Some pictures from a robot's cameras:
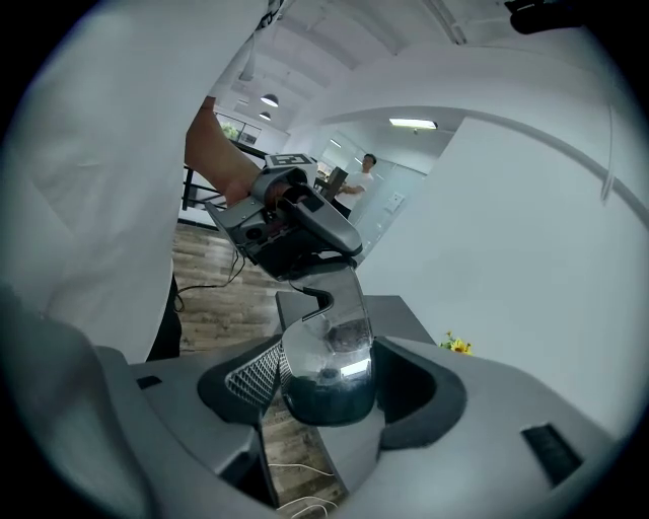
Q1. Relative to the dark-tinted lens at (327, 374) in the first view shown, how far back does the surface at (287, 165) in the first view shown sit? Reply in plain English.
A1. Roughly 0.08 metres.

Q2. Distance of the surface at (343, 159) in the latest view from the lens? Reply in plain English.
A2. It's about 3.44 metres away.

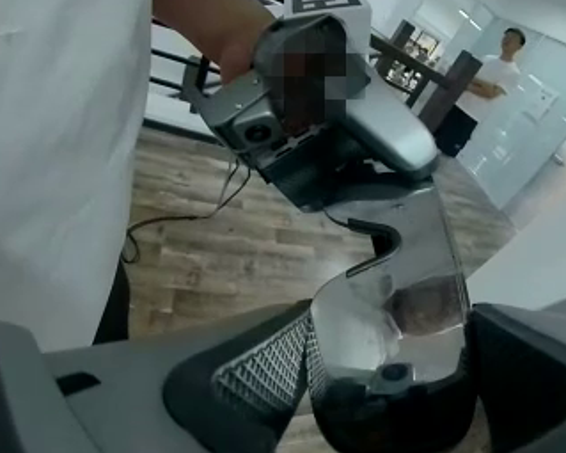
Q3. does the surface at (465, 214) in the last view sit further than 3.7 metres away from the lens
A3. Nope.

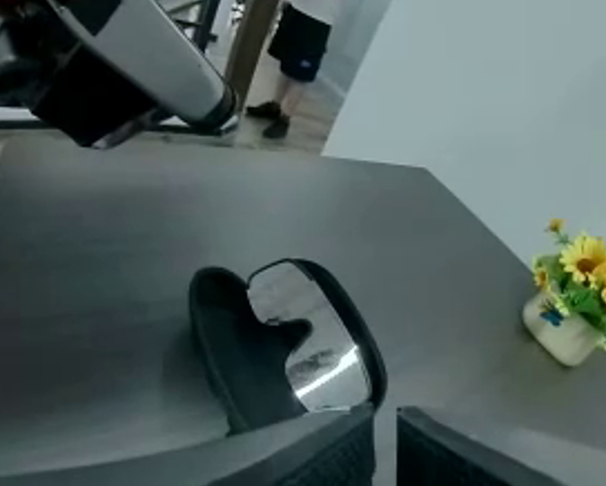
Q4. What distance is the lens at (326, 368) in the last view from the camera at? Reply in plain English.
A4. It's roughly 0.25 metres from the lens.

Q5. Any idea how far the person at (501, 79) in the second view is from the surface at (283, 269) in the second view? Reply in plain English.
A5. 1.98 metres or so.

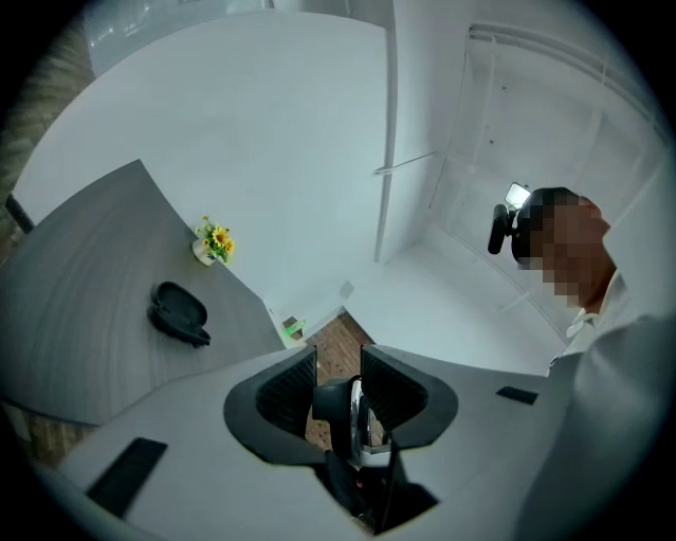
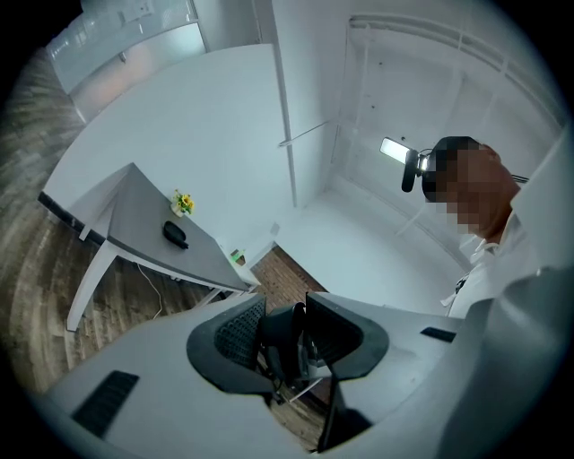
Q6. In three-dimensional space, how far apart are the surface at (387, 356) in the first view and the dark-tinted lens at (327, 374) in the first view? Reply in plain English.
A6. It's about 0.04 metres.

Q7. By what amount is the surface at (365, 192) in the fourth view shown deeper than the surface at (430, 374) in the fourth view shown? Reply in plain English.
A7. It's 1.12 metres deeper.

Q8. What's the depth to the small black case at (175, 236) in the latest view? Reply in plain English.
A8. The depth is 0.59 metres.

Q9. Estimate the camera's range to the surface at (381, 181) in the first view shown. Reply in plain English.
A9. Around 3.08 metres.

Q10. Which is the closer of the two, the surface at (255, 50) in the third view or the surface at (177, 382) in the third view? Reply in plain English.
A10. The surface at (177, 382) in the third view is nearer the lens.

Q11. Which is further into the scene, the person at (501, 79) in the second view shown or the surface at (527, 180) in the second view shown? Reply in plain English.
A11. The surface at (527, 180) in the second view shown, I'd say.

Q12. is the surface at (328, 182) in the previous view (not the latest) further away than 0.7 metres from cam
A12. Yep.

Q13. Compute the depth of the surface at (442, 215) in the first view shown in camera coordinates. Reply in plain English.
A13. Looks like 0.76 metres.

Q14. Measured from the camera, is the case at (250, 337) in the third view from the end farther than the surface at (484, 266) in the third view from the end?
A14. Nope.

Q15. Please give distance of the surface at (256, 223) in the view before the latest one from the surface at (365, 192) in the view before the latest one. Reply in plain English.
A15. About 0.84 metres.

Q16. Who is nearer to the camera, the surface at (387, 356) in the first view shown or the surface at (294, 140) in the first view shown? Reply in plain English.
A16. The surface at (387, 356) in the first view shown is closer to the camera.

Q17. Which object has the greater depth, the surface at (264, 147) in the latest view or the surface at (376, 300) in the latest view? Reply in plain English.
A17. I'd go with the surface at (376, 300) in the latest view.

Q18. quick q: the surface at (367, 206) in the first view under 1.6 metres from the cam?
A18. Nope.

